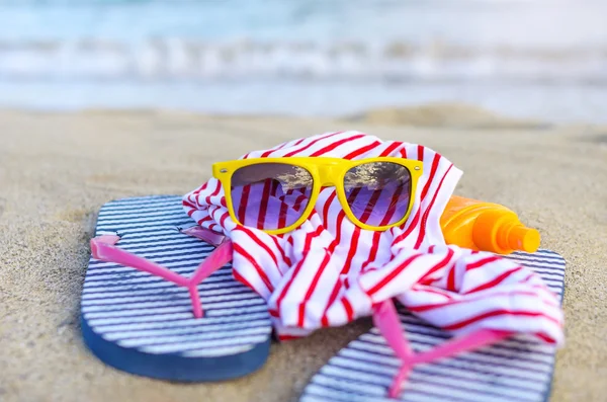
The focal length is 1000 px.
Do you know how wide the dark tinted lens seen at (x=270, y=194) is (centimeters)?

~5.7 cm.

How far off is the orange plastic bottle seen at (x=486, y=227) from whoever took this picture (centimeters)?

~67.7 cm.

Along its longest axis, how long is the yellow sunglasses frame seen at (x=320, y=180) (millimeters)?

~141 mm.

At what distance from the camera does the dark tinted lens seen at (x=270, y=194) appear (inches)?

~27.6 in.

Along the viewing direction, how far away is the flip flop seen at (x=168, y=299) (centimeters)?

~63.0 cm.

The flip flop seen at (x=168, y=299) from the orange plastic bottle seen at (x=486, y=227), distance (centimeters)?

~21.9 cm.

